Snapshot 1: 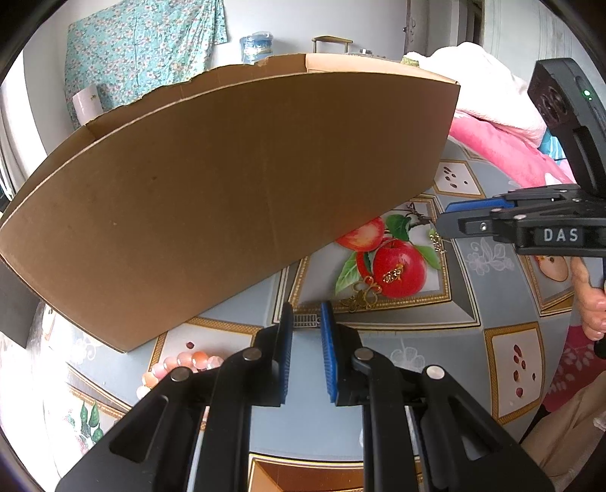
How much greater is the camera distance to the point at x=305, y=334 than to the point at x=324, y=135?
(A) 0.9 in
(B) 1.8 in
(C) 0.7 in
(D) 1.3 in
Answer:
D
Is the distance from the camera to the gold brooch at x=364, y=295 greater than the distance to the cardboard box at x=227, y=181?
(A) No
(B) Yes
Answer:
B
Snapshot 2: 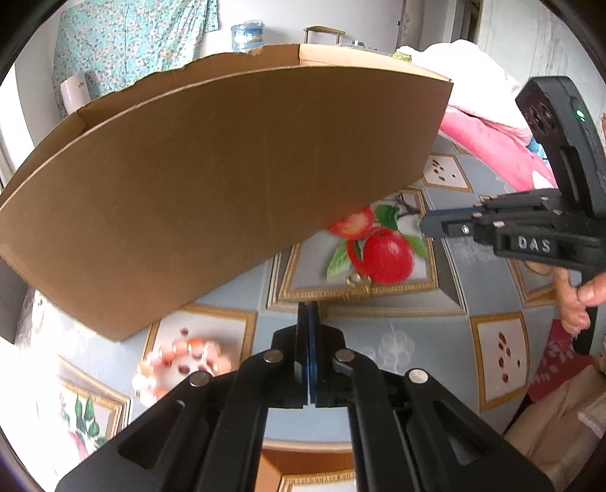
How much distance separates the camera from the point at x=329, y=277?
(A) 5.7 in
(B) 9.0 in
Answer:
A
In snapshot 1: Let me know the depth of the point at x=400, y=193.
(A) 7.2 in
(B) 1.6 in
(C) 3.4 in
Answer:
A
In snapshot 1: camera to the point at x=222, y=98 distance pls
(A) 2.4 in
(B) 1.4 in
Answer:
A
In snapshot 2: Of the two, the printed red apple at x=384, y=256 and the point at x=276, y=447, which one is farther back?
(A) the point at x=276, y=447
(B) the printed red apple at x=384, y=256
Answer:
B
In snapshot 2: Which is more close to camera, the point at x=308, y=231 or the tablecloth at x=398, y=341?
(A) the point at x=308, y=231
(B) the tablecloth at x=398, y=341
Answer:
B
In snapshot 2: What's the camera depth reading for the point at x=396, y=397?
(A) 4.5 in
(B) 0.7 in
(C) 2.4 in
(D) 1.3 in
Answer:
C
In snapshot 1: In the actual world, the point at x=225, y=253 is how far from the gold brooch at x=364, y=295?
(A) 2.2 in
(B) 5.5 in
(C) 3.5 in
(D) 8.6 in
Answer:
C
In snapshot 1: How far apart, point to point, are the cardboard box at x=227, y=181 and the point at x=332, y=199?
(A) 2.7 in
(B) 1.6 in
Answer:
A
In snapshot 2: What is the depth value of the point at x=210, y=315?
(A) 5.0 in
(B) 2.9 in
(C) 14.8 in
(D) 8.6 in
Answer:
A
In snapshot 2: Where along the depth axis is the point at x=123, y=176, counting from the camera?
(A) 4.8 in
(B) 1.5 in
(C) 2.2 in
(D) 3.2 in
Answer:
C
